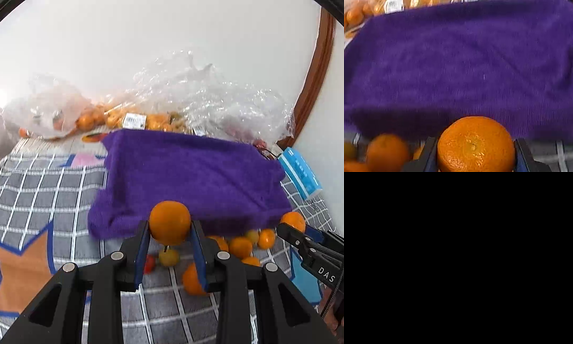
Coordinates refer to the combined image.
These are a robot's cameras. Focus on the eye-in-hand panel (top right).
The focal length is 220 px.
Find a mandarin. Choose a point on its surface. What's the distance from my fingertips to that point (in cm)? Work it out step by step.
Where the fingertips would meet: pixel (477, 149), depth ≈ 12.9 cm
Mandarin: pixel (475, 153), depth ≈ 9.6 cm
Ahead = object depth − fingertip depth = 9.6 − 12.9 = -3.3 cm
Right of the fingertips ≈ -0.1 cm
Down from the fingertips ≈ -0.7 cm
Distance = √(ahead² + right² + down²) = √((-3.3)² + (-0.1)² + (-0.7)²) = 3.4 cm
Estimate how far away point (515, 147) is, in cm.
10.6
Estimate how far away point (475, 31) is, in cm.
31.4
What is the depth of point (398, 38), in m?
0.34
